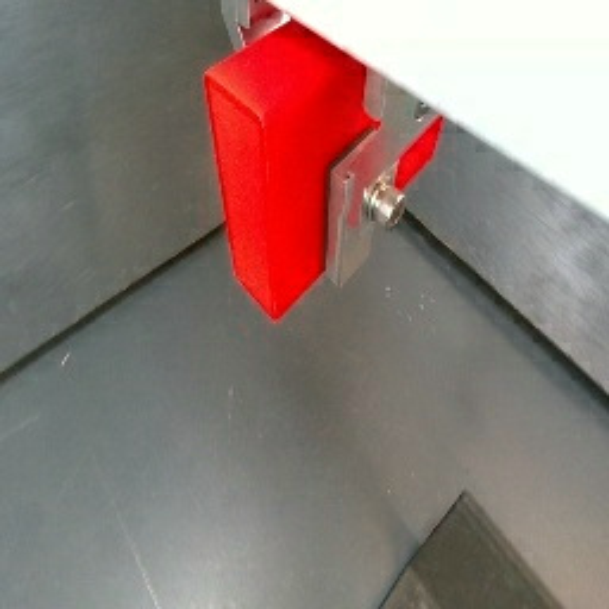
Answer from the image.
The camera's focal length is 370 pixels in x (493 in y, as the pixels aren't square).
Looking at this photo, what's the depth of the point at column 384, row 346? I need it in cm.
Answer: Looks like 24.7 cm.
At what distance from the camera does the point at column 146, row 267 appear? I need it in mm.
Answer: That's 254 mm.
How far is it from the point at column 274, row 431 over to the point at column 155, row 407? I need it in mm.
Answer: The distance is about 72 mm.
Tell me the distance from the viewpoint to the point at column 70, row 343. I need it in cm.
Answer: Roughly 23.6 cm from the viewpoint.
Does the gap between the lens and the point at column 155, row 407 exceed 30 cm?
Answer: no
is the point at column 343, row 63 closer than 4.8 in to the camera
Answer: yes
